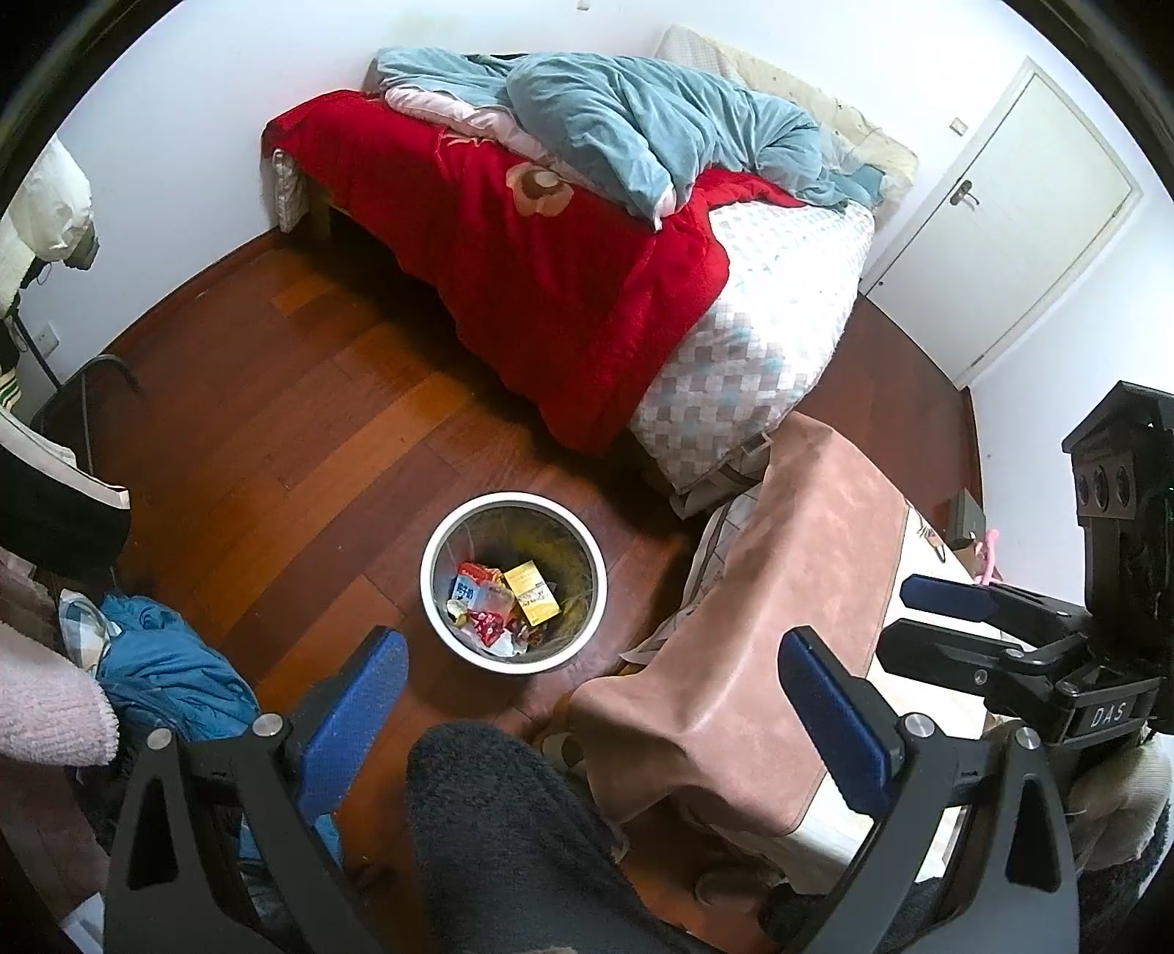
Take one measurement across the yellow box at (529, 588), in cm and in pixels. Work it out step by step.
True size ≈ 9.7 cm
Edges: (516, 565), (547, 620)
Size in pixels = √((547 − 516)² + (620 − 565)²) = 63 px
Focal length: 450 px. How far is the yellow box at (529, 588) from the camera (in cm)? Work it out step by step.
Depth = focal length × true size / size in pixels = 450 × 9.7 / 63 = 69.3 cm
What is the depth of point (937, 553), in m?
0.581
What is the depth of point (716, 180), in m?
0.867
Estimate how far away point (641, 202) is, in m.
0.537
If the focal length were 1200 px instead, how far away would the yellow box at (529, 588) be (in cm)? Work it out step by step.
Depth = focal length × true size / size in pixels = 1200 × 9.7 / 63 = 184.8 cm
